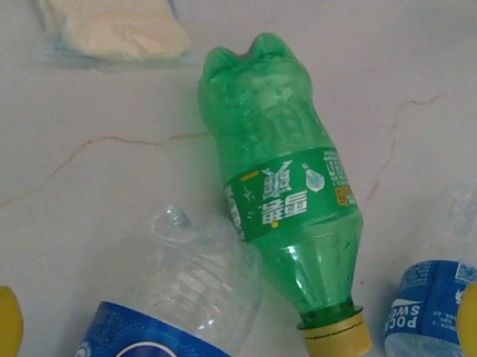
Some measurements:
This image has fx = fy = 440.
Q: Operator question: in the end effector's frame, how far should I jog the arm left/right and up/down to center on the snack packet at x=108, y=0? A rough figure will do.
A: left by 7 cm and up by 4 cm
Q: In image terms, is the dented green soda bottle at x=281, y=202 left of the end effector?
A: no
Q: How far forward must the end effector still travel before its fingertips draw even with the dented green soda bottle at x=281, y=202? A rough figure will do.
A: 9 cm
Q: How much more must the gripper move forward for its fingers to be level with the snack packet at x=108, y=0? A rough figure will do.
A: 18 cm
